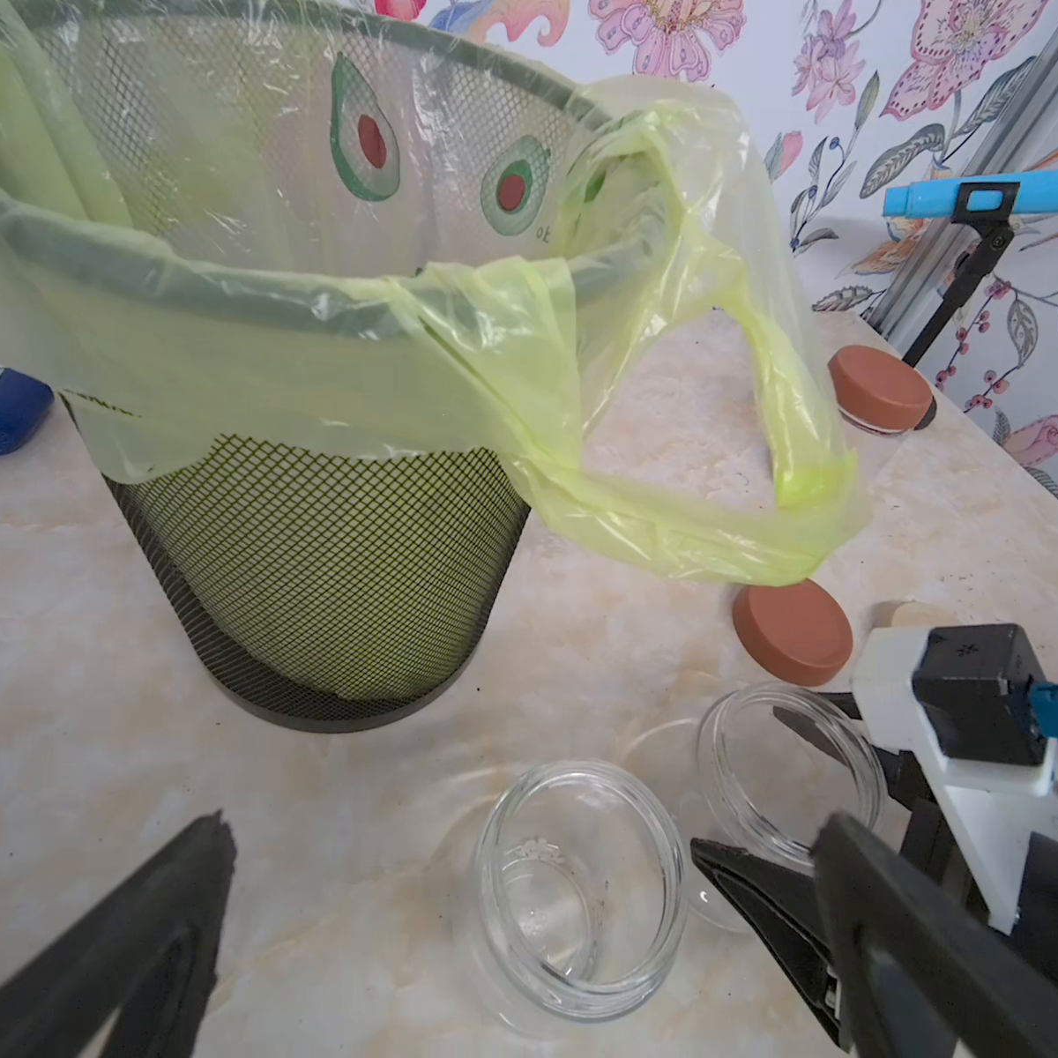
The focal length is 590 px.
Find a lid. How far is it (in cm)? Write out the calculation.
Pixel: (790, 622)
Opposite edges: (739, 639), (851, 630)
Apparent size = sqrt((851 - 739)^2 + (639 - 630)^2) = 112 px
True size ≈ 8.6 cm
Distance from the camera = focal length * true size / apparent size = 590 * 8.6 / 112 = 45.3 cm
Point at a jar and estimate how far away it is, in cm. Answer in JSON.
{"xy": [572, 916], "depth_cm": 30.2}
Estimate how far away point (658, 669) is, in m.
0.40
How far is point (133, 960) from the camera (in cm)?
7.1
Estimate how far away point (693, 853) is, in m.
0.25
